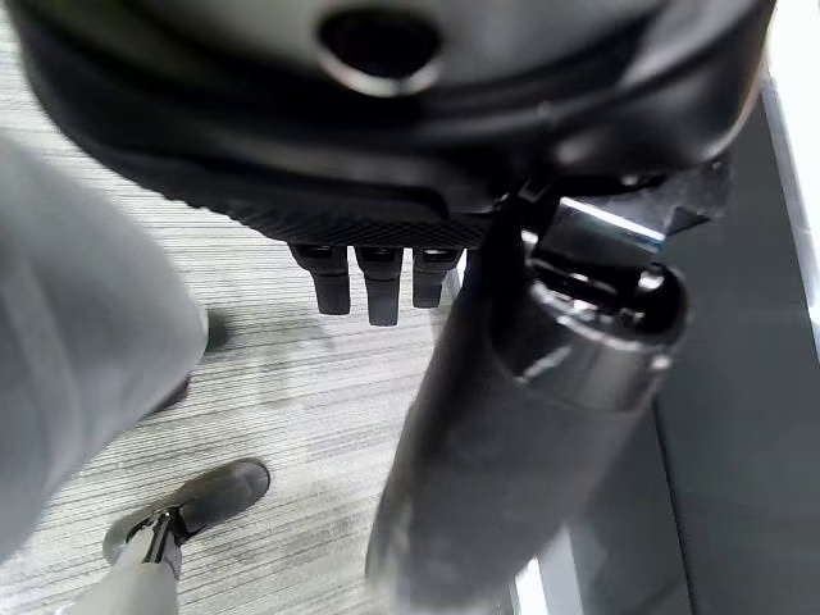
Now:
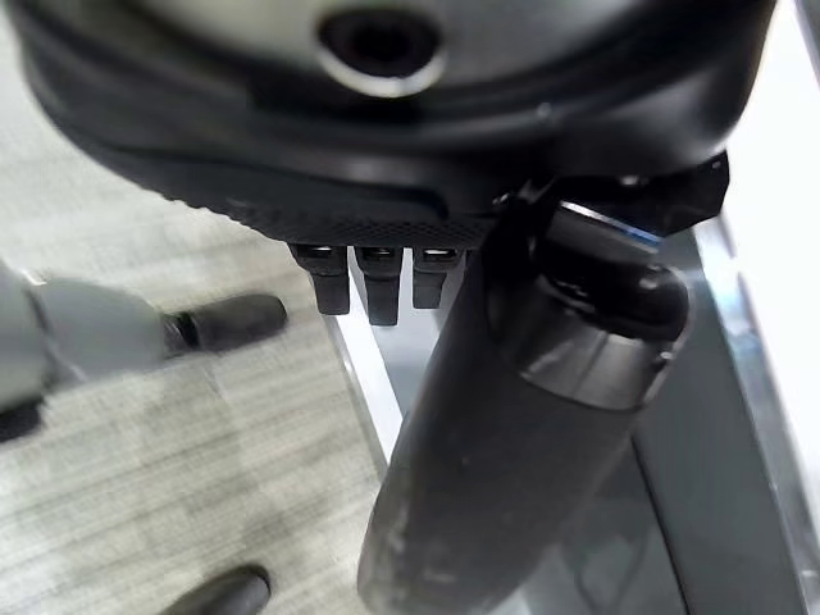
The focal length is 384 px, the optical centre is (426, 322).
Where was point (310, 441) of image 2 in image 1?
[395, 371]
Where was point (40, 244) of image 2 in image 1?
hidden
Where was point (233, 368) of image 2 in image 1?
hidden
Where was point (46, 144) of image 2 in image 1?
hidden
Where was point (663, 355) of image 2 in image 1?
on the gripper
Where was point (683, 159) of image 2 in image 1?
on the gripper
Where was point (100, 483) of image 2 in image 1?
[228, 370]
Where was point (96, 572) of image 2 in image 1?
[210, 446]
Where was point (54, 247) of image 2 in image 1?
hidden
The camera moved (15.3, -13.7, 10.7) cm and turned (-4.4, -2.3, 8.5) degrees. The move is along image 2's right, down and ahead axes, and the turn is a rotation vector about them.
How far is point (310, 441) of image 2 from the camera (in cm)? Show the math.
In image 1: (395, 371)
Lens distortion: small
Without the rotation = (395, 371) rotated by (4.4, 2.3, -8.5) degrees = (416, 344)
Shift in x = 416 - 310 = 106 px
Pixels from centre = 416 - 426 = -10 px
Depth = (focal length * move right - pixels from centre * move ahead) / shift = (384 * 15.3 - (-10) * 10.7) / 106 = (5875.2 - (-107)) / 106 = 5982.2 / 106 = 56.4 cm
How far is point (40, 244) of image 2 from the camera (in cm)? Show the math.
In image 1: hidden, so can't triangulate
Estimated depth: about 48.5 cm
